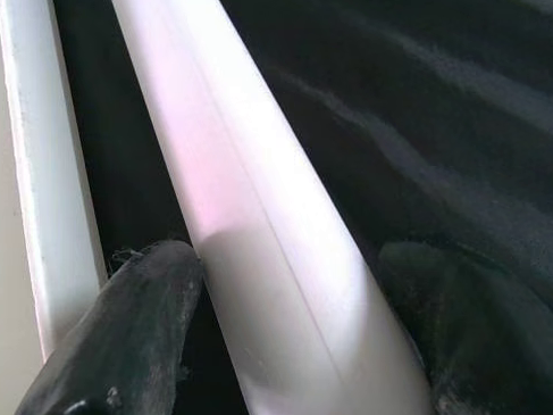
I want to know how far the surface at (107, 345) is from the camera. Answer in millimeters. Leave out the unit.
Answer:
63
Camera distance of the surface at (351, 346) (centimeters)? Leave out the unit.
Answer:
8.3
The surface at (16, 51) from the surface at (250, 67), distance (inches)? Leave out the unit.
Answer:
2.7
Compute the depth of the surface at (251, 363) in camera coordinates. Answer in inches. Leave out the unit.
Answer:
3.6
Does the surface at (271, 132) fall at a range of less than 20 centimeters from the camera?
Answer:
Yes.
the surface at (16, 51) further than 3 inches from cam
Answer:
Yes.
